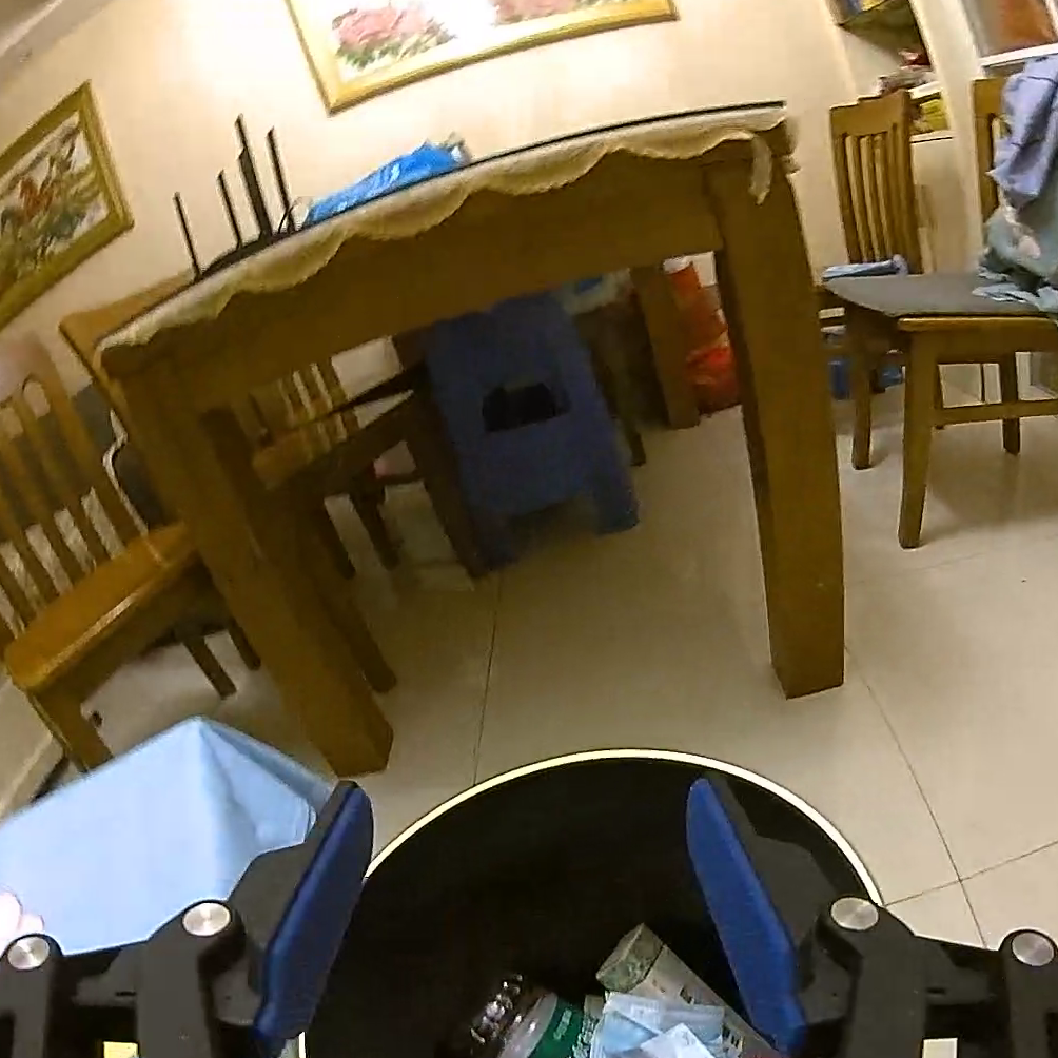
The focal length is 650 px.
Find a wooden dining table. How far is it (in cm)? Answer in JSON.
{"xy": [476, 239], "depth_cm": 55.5}
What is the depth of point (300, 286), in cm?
58.0
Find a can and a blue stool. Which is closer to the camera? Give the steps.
Can: pixel (540, 1036), depth ≈ 29.3 cm
Blue stool: pixel (529, 418), depth ≈ 131.3 cm
Comparison: 29.3 < 131.3
Answer: can
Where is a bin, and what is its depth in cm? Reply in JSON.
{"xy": [413, 999], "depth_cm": 28.9}
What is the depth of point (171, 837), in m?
0.299
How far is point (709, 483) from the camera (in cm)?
148.1
